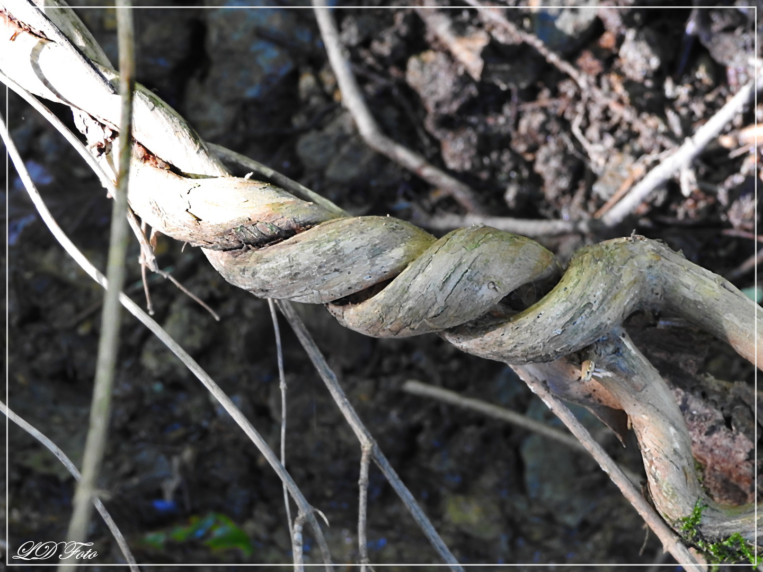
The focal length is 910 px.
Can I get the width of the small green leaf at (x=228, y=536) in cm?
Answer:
The span of the small green leaf at (x=228, y=536) from edge to edge is 2.6 cm.
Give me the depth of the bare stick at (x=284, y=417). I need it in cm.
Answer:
The depth of the bare stick at (x=284, y=417) is 57.0 cm.
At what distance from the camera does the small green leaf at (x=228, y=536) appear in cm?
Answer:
The camera is separated from the small green leaf at (x=228, y=536) by 80.0 cm.
